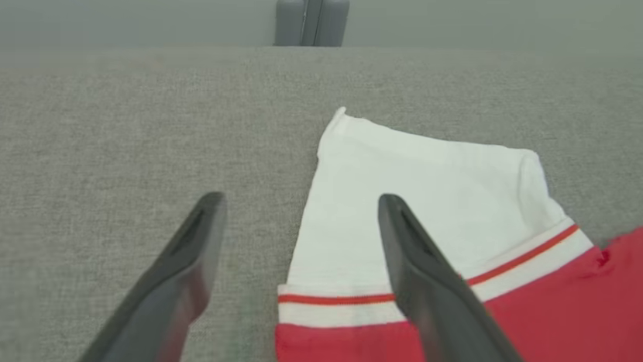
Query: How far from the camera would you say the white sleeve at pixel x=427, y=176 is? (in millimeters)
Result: 221 millimeters
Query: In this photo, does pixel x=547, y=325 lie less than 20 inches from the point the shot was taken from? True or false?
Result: true
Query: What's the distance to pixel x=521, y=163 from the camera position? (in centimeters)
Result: 22.3 centimeters
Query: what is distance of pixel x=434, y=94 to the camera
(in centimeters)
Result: 27.3 centimeters
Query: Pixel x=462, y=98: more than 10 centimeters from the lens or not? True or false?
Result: true
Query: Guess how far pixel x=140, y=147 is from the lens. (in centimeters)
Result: 20.4 centimeters
